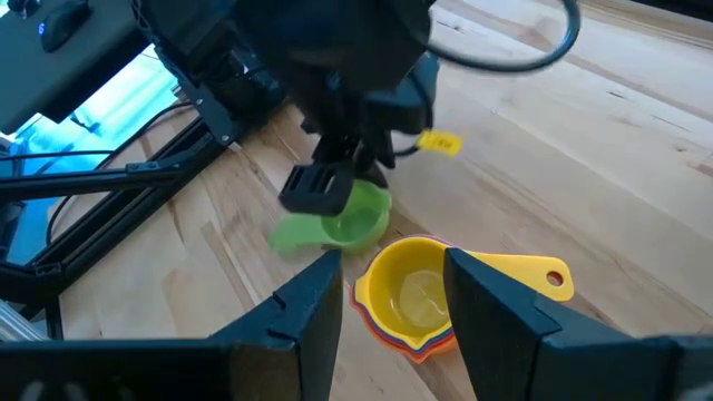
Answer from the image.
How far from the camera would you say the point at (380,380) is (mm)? 290 millimeters
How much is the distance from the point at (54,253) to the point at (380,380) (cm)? 47.8 centimeters
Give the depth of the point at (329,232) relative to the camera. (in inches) 13.8 inches
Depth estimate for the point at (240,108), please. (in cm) 46.7 centimeters
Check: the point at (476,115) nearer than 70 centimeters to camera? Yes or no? yes
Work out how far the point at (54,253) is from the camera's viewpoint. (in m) 0.482 meters
